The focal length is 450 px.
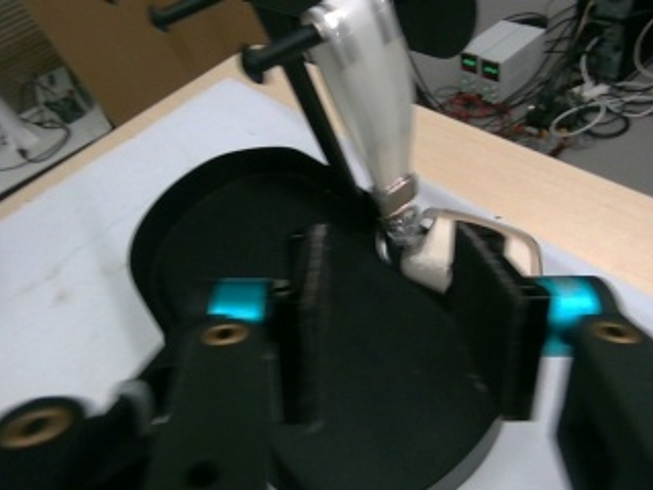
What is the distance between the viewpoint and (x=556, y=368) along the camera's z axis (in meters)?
0.214

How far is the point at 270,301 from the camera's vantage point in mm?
79

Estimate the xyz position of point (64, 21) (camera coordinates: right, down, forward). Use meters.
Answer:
(-0.861, -0.736, 1.485)

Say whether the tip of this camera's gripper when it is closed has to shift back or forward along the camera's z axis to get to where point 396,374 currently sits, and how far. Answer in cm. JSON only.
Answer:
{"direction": "forward", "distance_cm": 11.9}

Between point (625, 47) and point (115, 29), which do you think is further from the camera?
point (115, 29)

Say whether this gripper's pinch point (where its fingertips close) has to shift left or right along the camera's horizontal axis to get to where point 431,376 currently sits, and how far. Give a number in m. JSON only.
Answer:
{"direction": "right", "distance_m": 0.040}

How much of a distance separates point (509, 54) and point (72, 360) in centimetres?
137.7

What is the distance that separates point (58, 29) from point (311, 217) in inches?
63.37

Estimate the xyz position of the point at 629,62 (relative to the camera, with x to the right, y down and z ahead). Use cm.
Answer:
(87.5, -52.7, 123.4)

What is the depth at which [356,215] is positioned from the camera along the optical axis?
0.999ft

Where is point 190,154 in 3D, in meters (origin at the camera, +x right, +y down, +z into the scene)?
(-0.134, -0.090, 0.445)

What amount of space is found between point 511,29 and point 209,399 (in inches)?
63.31

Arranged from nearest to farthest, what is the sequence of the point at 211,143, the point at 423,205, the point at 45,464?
the point at 45,464 → the point at 423,205 → the point at 211,143

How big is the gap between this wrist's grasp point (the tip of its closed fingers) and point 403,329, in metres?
0.146

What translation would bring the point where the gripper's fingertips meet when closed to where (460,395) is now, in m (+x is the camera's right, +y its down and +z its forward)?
(0.052, 0.067, 0.101)

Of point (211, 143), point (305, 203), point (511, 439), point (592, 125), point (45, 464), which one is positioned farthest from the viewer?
point (592, 125)

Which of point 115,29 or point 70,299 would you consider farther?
point 115,29

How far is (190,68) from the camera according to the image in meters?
1.735

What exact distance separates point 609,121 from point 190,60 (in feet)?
4.758

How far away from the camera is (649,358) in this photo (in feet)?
0.192

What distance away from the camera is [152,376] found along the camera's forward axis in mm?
69

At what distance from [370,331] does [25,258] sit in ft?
1.113

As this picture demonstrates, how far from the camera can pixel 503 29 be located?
4.543 feet

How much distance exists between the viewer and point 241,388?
56mm

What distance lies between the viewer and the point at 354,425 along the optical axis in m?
0.220

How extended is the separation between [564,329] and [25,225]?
505mm
